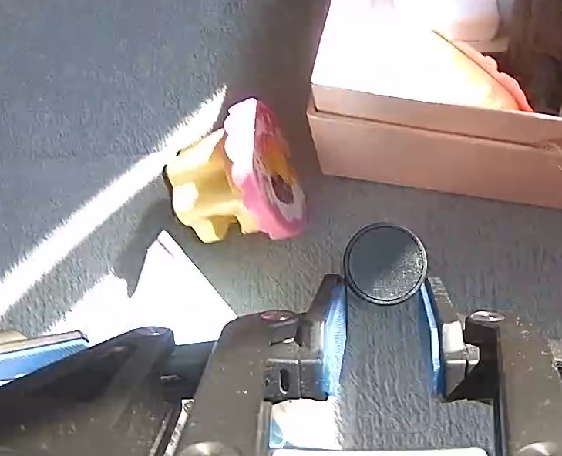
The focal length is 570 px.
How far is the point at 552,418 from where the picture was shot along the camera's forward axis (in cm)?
6.4

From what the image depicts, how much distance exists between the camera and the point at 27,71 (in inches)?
11.52

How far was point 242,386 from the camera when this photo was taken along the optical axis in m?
0.077

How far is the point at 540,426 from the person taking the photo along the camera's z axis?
0.063 metres

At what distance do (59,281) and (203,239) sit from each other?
0.076m

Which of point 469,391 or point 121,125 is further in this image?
point 121,125

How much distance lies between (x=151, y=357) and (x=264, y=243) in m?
0.151

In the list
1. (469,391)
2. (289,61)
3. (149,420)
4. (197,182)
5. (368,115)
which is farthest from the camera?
(289,61)

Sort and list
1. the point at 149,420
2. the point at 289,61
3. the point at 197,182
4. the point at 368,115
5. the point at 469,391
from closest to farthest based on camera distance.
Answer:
the point at 149,420, the point at 469,391, the point at 368,115, the point at 197,182, the point at 289,61

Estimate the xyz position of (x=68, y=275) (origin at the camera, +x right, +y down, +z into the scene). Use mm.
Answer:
(-96, 23, 247)

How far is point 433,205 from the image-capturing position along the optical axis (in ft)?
0.738

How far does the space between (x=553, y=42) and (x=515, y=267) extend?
0.286ft

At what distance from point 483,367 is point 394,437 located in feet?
0.391

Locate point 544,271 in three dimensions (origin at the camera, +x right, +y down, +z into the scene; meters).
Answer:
(0.101, 0.019, 0.206)

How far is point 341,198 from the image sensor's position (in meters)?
0.235

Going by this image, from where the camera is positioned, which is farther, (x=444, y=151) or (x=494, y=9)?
(x=494, y=9)

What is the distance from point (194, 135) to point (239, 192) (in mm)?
74

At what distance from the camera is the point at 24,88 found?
289mm

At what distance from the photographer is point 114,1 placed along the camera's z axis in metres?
0.300

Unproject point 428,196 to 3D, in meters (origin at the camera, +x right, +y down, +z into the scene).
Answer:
(0.059, -0.012, 0.227)

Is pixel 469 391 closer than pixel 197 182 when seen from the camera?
Yes

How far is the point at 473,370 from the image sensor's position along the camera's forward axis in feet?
0.308

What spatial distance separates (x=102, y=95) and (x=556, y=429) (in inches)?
10.43
